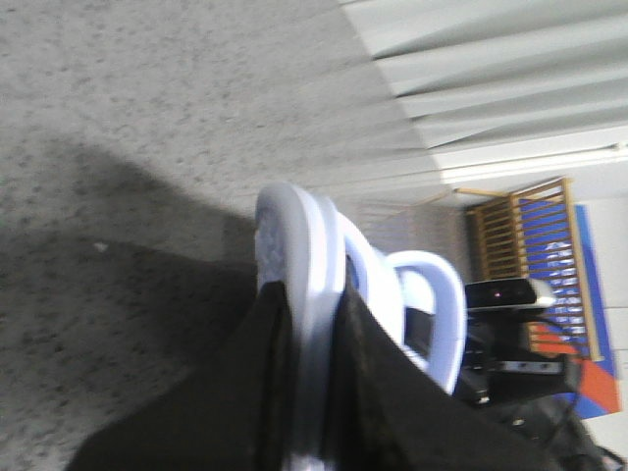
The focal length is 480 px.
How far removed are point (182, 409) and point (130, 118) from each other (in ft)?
0.511

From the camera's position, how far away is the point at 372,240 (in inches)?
19.78

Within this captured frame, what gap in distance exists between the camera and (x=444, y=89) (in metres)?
0.709

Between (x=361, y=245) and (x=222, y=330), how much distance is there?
9.1cm

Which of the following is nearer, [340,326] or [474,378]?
[340,326]

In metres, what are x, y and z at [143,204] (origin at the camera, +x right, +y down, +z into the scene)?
(-0.069, -0.004, 0.195)

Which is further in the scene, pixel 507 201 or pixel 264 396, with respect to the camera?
pixel 507 201

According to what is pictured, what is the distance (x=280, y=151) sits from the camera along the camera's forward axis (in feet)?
1.051

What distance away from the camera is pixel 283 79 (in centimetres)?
34.0

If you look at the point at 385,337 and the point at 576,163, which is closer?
the point at 385,337

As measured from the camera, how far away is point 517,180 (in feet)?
3.911

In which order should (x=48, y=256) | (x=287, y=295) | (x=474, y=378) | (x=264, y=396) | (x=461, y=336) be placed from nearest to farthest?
(x=264, y=396) < (x=287, y=295) < (x=48, y=256) < (x=461, y=336) < (x=474, y=378)

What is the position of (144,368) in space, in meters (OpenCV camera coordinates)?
(-0.064, 0.059, 0.184)

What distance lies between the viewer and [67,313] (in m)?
0.157

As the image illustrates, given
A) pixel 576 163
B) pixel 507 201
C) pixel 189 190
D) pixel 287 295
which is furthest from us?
pixel 507 201

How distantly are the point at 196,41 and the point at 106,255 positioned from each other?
0.412 ft

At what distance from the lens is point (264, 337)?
0.092 metres

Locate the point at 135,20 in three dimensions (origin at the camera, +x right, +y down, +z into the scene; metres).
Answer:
(-0.076, -0.082, 0.205)

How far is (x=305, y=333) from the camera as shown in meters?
0.110

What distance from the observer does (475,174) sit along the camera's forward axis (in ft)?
3.559

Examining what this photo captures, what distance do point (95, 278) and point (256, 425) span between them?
128mm

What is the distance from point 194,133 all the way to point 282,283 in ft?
0.440

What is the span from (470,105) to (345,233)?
0.623 meters
